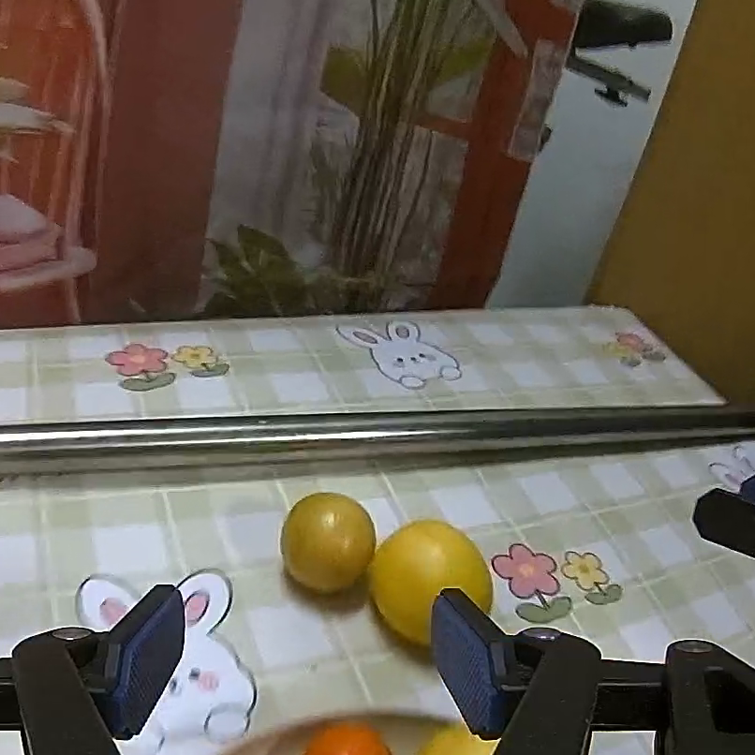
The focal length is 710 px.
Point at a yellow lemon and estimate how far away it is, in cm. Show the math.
Pixel: (326, 532)
Endpoints: (309, 589), (344, 496)
Size in the image = sqrt((344 - 309)^2 + (589 - 496)^2) = 99 px
Physical size: about 4.7 cm
Depth = focal length * physical size / size in the image = 710 * 4.7 / 99 = 33.7 cm
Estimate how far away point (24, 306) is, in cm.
62.9
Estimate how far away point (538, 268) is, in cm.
119.0
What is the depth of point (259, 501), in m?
0.378
